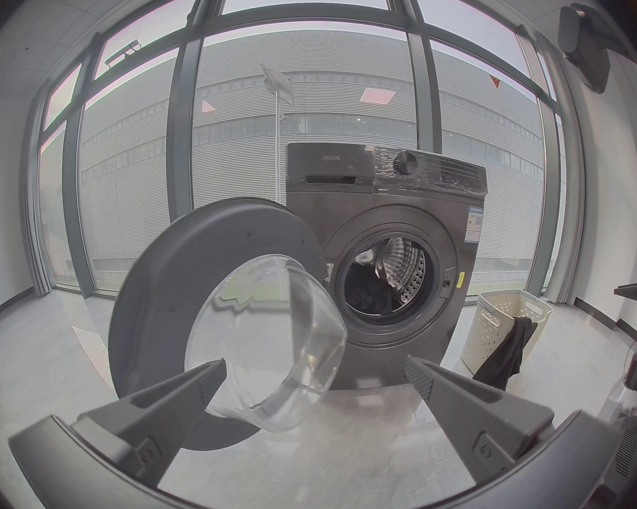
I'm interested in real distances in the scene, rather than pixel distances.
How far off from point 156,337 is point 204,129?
4.372ft

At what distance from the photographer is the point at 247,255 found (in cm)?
24.6

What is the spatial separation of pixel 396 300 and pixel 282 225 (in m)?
0.536

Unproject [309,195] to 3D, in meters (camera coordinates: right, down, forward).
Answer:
(-0.022, -0.144, 0.457)

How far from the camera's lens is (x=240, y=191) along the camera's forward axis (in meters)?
1.096

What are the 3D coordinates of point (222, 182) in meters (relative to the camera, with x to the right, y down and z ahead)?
(-0.595, -0.455, 1.076)

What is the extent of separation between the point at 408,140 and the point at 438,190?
2.736 ft

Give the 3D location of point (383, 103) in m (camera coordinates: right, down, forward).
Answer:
(0.404, -0.937, 0.969)

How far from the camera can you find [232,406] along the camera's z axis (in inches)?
7.22

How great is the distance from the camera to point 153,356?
0.463ft

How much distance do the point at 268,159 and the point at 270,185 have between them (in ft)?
0.522

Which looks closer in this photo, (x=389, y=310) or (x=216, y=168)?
(x=389, y=310)

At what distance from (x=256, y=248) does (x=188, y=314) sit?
0.402ft

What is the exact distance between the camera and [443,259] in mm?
520

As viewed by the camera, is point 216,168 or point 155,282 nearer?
point 155,282

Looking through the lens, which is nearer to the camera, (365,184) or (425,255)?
(365,184)

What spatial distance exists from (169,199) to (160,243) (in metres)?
1.106

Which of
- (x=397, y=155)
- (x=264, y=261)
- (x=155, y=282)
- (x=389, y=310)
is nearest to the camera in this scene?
(x=155, y=282)

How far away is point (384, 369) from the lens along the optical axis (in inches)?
24.18

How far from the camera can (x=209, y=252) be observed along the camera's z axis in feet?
0.640

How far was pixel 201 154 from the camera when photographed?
3.326ft

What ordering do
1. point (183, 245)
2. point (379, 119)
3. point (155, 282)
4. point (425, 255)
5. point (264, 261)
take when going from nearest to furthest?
point (155, 282), point (183, 245), point (264, 261), point (425, 255), point (379, 119)

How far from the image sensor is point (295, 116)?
0.984 metres
